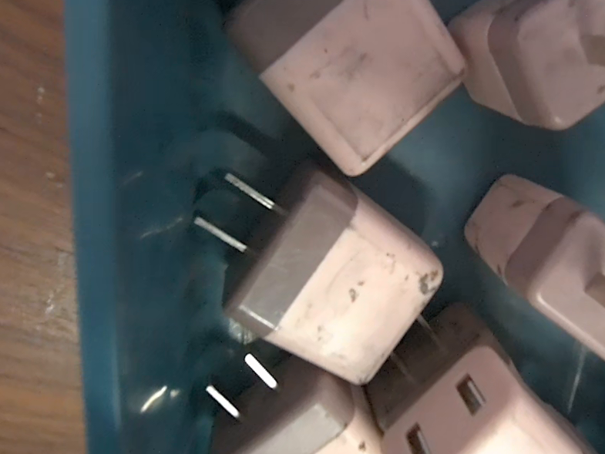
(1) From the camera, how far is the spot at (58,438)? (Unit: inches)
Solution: Looks like 6.9 inches.
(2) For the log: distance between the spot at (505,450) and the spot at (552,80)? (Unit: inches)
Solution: ~3.2 inches
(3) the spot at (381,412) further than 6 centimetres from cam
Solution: Yes.
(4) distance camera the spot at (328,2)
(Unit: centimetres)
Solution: Looks like 10.7 centimetres.
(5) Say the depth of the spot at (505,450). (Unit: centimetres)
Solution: I'd estimate 12.2 centimetres.
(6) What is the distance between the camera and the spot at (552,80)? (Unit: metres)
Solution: 0.099 metres, roughly.
